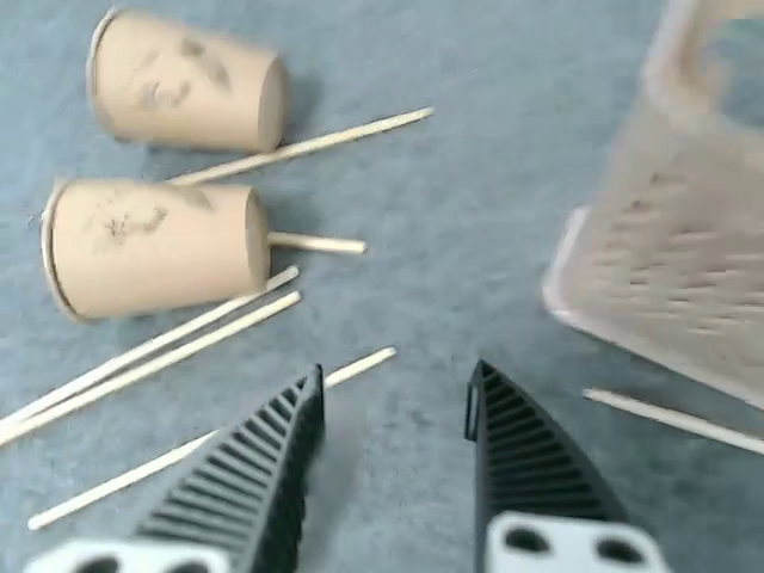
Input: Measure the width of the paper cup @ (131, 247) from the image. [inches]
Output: Approximately 2.1in
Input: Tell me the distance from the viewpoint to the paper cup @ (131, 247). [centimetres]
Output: Approximately 21.7cm
